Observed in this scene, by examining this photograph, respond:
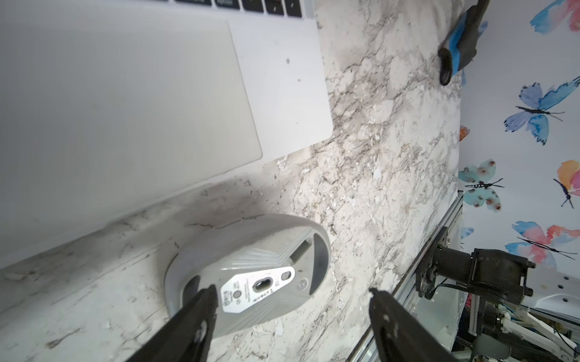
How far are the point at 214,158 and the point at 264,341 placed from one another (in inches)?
6.21

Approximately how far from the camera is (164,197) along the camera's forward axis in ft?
0.382

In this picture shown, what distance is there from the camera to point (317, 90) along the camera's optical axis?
183 mm

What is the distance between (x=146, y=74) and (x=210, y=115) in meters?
0.035

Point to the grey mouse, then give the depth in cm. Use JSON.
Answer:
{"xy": [250, 275], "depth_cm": 11.4}

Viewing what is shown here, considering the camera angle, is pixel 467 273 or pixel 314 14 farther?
pixel 467 273

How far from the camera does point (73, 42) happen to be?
3.49 inches

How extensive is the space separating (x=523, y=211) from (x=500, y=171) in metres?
0.117

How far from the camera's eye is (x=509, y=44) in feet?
1.650

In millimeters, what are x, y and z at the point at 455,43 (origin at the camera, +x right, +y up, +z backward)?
(339, 276, -424)

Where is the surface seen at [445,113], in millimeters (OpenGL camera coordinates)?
(355, 154, -471)

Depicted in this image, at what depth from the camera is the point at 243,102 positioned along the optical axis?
0.460 ft

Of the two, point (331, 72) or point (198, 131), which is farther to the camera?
point (331, 72)

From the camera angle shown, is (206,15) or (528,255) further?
(528,255)

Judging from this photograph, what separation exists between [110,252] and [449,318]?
3.085 ft

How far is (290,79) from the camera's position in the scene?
0.164 m

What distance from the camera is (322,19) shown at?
0.634ft

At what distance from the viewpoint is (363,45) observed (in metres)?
0.240
